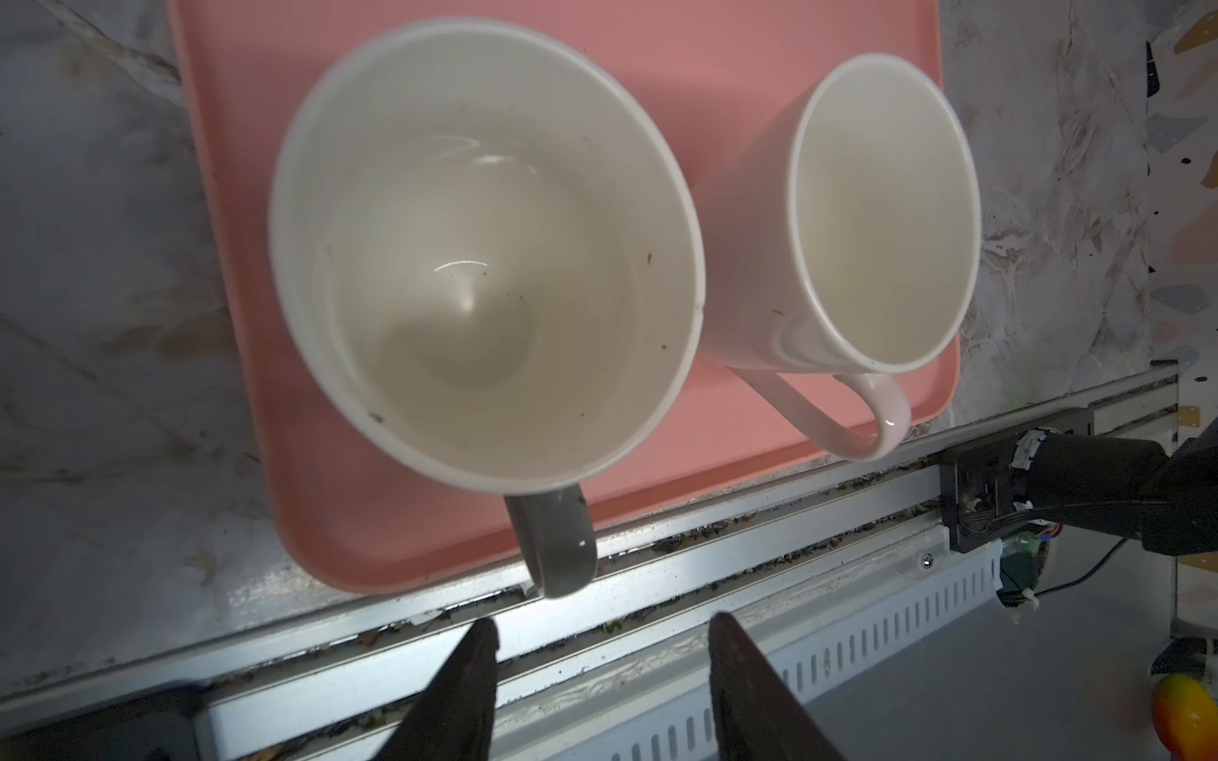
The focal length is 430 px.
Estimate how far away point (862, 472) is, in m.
0.27
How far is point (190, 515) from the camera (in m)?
0.14
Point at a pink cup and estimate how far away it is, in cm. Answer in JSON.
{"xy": [882, 210], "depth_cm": 15.3}
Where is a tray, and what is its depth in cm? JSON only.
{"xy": [692, 40], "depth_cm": 21.0}
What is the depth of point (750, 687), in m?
0.07
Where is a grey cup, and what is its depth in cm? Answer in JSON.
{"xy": [487, 257], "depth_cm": 15.1}
